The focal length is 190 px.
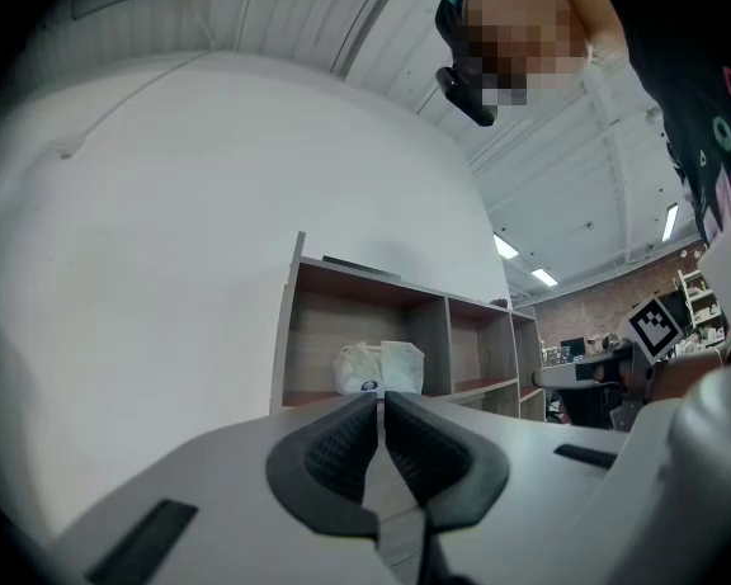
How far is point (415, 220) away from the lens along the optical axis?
0.676m

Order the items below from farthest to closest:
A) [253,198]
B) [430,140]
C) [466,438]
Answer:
[430,140] > [253,198] > [466,438]

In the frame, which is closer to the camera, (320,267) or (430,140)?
(320,267)

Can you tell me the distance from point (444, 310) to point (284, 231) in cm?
41.5

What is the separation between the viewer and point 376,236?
22.12 inches

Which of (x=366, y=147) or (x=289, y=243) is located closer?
(x=289, y=243)

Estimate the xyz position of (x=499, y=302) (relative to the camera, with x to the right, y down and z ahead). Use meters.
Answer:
(0.424, 0.030, 0.527)

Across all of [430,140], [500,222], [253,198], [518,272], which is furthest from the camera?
[518,272]

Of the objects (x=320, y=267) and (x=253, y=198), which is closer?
(x=320, y=267)

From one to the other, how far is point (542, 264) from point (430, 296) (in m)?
5.372

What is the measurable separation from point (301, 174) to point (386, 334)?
527mm

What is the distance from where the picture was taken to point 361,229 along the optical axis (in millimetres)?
547

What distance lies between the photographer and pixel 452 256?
70.4cm

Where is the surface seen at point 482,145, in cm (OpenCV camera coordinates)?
(123.0, -161.5, 156.8)

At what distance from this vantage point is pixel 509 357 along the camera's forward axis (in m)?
0.482

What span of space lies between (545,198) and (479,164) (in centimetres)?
141.3

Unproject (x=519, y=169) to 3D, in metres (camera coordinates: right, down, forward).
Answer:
(1.909, -1.595, 1.762)

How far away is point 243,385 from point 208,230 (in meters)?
0.343

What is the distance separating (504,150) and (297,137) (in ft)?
7.639

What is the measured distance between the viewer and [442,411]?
7.3 centimetres

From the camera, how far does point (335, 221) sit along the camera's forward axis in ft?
1.696

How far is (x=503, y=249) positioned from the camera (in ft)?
9.255

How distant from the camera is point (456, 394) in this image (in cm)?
33.0
